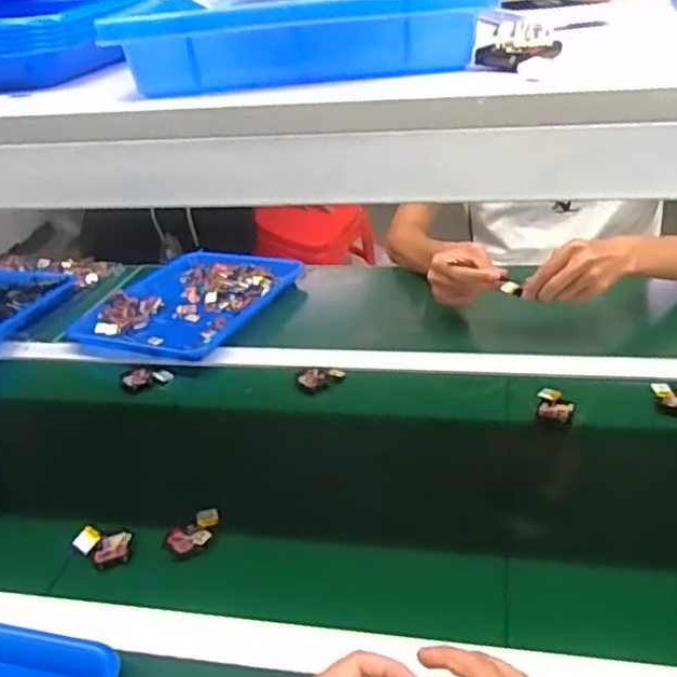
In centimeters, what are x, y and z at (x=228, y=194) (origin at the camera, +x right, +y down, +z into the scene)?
(-6.1, -8.0, 39.3)

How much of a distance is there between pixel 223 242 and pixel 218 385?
0.944 m

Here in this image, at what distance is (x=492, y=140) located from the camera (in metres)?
0.351

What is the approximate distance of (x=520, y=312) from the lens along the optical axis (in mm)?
1121

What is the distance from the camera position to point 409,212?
3.831ft

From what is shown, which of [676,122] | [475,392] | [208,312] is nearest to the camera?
[676,122]

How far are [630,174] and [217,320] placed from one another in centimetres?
74.6

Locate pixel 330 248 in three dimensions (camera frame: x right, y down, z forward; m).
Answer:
(-0.021, -0.235, 1.836)

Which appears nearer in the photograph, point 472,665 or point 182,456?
point 472,665

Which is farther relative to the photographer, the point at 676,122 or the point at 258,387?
the point at 258,387

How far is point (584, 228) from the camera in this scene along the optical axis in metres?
1.105

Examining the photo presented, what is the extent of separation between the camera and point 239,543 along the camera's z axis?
650 mm

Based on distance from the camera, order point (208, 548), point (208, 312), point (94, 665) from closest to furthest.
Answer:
point (94, 665)
point (208, 548)
point (208, 312)

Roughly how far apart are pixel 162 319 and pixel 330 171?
0.724 m

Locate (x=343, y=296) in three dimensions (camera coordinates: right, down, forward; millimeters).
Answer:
(8, -66, 1121)

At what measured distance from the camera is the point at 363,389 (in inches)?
34.25

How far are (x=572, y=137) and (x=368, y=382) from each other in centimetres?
56.5

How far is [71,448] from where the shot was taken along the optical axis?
3.649 feet

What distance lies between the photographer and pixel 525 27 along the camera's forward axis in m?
0.380

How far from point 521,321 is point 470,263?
0.241 metres

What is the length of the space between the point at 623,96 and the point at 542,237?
2.761 feet

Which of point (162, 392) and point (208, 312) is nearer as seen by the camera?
point (162, 392)

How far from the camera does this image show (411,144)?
1.173ft
